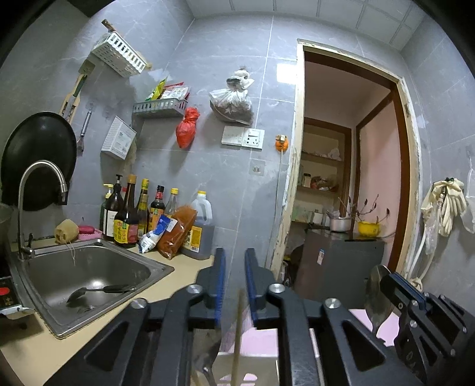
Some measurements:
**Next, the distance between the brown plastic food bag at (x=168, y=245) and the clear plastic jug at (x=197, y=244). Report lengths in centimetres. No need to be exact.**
about 11 centimetres

